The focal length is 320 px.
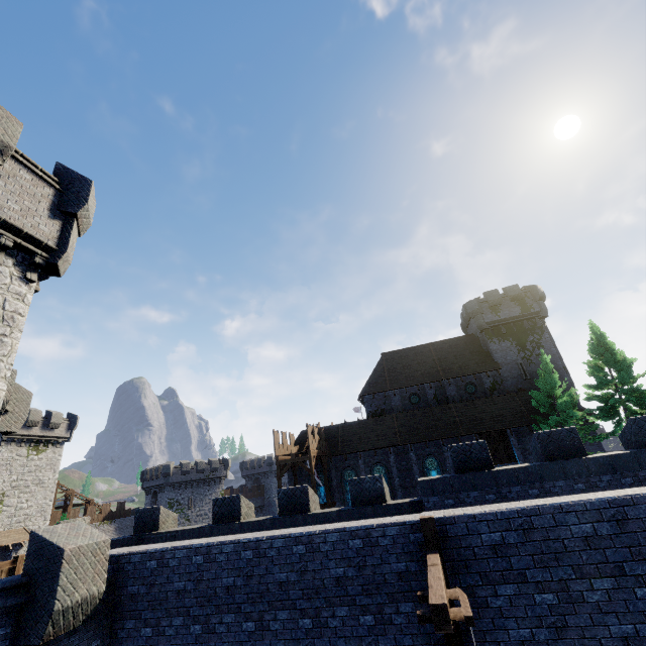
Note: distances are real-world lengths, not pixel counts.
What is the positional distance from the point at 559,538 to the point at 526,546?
0.72 meters

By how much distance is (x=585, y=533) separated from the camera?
278 inches

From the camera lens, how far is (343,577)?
792 centimetres

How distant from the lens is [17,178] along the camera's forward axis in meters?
10.3

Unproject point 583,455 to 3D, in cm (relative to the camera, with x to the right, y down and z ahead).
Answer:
(884, 449, 1094)

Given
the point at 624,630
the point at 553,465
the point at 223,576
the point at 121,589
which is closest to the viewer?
the point at 624,630

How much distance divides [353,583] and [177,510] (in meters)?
54.0

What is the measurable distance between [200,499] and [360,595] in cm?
5542

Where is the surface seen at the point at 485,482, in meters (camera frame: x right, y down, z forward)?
(5.46, 5.39, 10.89)

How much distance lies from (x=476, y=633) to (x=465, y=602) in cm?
265

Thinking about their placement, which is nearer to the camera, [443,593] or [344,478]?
[443,593]

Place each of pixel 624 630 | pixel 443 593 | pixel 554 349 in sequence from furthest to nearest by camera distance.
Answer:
1. pixel 554 349
2. pixel 624 630
3. pixel 443 593

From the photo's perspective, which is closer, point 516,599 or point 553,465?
point 516,599

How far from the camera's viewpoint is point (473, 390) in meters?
34.8

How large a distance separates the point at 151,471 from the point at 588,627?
61.5 metres

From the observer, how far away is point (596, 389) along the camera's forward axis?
89.9ft

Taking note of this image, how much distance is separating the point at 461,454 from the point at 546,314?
30.8 m

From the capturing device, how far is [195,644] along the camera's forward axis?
27.1ft

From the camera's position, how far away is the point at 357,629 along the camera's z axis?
747 cm

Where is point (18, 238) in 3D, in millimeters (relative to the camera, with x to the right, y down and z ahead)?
(-9466, -2622, 10047)

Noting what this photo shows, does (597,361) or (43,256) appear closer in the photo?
(43,256)

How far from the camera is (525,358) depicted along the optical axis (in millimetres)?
34406

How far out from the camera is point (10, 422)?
46.0 feet
